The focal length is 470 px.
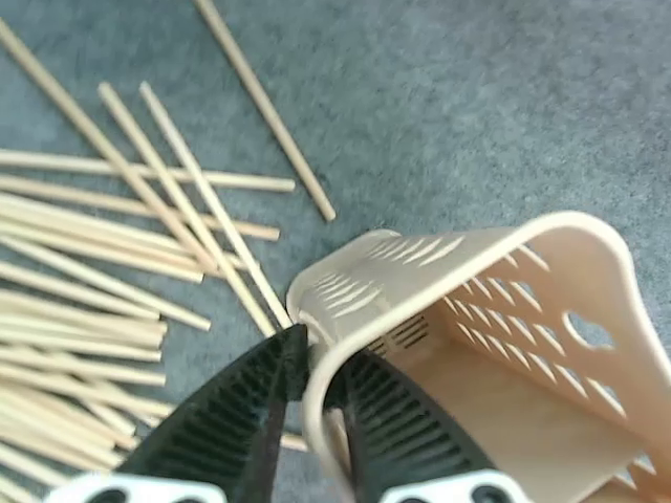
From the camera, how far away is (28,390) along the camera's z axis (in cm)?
23.4

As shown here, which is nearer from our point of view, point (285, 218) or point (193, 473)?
point (193, 473)

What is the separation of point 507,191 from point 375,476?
0.785ft

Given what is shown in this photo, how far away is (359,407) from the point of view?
0.10m

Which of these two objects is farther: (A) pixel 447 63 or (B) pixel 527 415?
(A) pixel 447 63

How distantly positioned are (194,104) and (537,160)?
0.20m

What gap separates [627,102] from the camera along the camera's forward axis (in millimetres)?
306

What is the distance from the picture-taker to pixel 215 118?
25.2 cm

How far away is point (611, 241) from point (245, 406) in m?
0.09

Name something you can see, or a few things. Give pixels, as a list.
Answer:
- beige slotted plastic basket (503,313)

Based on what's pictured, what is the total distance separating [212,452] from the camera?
85 mm

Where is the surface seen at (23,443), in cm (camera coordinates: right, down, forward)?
(-14.8, 9.5, 23.0)

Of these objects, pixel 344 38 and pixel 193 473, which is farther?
pixel 344 38

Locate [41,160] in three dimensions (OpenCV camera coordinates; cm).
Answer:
(-14.0, -4.1, 23.2)

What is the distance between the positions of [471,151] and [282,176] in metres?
0.11

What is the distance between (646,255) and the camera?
30.3 cm

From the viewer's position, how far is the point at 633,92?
30.8cm

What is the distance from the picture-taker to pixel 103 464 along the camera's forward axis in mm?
235
